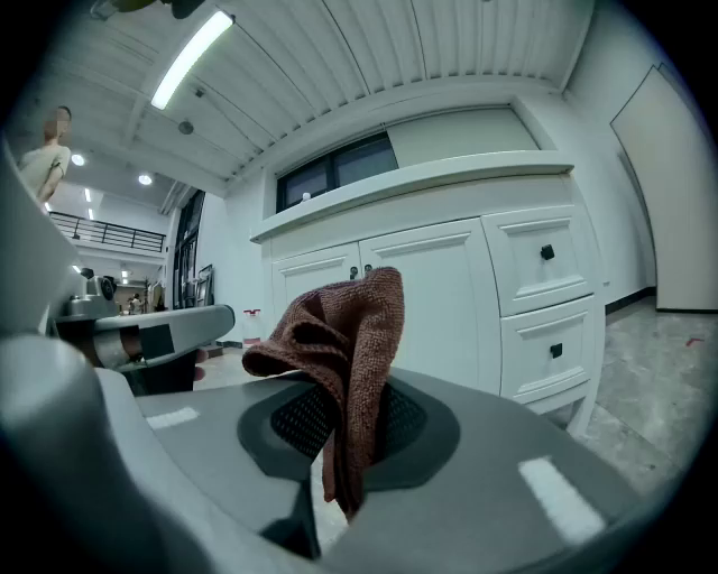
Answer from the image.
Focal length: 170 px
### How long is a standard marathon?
A standard marathon is about 42.2 kilometres long.

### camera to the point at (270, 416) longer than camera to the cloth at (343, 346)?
No.

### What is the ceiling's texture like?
The ceiling is ridged, with long parallel lines running across it.

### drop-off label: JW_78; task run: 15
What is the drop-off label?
The drop-off label is JW_78.

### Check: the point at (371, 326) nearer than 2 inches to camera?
No.

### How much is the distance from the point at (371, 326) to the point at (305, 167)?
That's roughly 111.5 inches.

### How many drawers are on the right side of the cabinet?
There are two drawers on the right side of the cabinet.

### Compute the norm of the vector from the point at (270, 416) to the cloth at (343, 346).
1.9 inches or so.

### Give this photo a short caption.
A robot gripper holds up a brown cloth in front of a white cabinet.

